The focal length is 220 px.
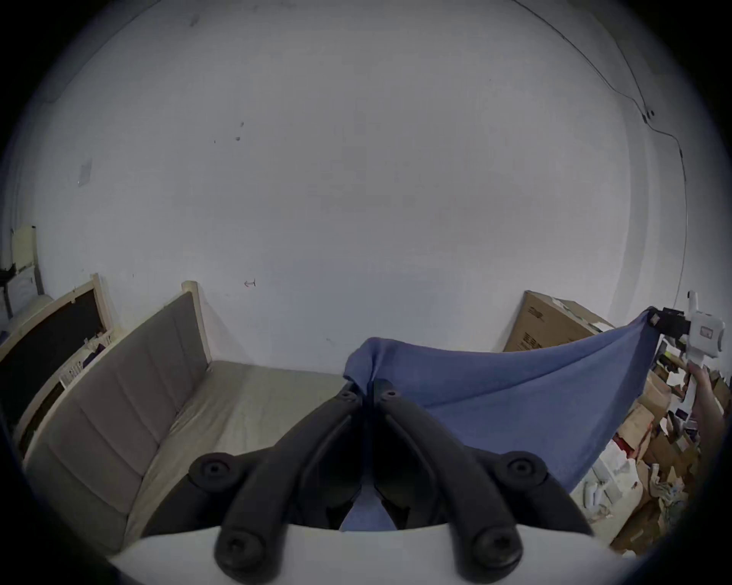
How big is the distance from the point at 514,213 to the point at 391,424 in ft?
3.27

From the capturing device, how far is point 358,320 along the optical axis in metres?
0.85

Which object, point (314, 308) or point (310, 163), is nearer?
point (310, 163)

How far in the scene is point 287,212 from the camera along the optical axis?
66.8cm

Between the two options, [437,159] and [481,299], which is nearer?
[437,159]

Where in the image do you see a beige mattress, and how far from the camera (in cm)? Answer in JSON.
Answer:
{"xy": [246, 400], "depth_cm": 68.3}

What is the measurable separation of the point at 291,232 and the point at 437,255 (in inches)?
21.14

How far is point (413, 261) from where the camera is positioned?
783 mm

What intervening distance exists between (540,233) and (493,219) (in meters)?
0.31

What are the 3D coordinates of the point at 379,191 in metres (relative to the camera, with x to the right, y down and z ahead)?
(0.044, -0.345, 0.677)

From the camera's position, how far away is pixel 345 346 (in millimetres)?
885

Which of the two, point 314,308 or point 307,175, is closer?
point 307,175

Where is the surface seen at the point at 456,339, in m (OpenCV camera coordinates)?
(0.421, 0.214, 0.944)

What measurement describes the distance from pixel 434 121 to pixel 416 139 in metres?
0.11

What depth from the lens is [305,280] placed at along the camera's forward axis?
76.4cm

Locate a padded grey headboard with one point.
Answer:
[119,404]

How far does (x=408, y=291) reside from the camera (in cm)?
82.7

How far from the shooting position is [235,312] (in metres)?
0.78

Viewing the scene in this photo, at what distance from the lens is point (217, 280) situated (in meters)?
0.72
